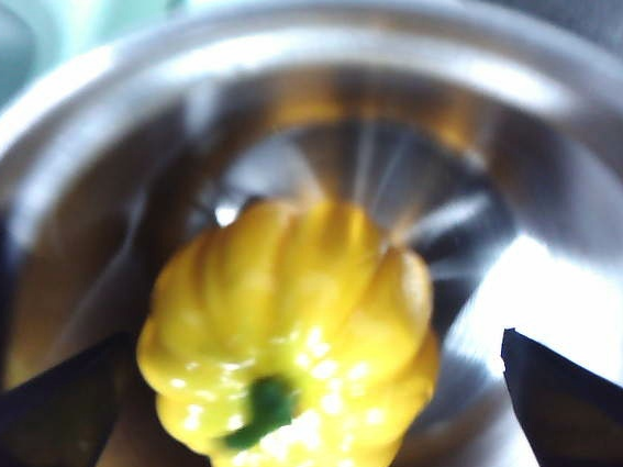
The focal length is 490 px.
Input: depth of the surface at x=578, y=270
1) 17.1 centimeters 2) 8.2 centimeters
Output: 1) 17.1 centimeters
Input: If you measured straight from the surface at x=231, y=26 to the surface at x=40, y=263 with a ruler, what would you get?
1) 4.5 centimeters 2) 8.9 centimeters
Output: 2) 8.9 centimeters
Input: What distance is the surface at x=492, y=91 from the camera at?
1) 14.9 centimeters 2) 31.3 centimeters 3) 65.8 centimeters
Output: 1) 14.9 centimeters
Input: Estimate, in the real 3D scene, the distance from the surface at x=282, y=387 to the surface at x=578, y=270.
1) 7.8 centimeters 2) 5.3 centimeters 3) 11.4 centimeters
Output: 3) 11.4 centimeters
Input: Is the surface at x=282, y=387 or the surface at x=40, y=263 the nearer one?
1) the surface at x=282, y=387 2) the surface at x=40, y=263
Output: 1) the surface at x=282, y=387
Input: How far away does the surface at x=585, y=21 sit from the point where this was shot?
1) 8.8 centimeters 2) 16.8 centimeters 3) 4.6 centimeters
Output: 2) 16.8 centimeters
